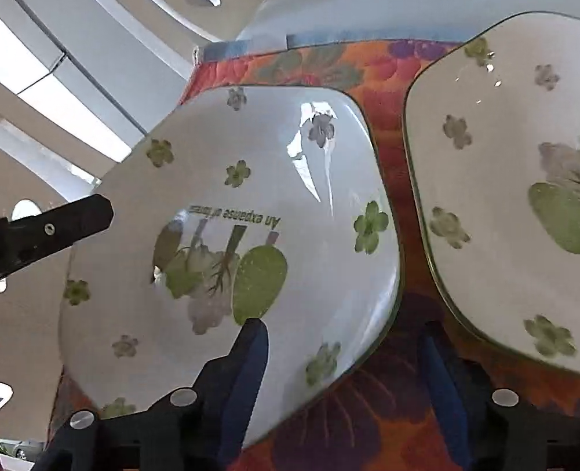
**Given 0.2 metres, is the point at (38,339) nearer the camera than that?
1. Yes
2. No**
2

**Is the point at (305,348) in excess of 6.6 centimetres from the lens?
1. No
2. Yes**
2

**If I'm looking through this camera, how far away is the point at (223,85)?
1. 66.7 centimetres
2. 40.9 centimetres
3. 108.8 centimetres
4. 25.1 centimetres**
4

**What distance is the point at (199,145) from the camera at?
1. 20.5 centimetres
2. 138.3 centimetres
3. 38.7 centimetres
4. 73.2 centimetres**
1

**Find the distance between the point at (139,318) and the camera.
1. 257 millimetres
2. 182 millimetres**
2

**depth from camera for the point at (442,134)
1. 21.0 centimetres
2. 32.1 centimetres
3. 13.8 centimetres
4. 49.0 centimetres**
3

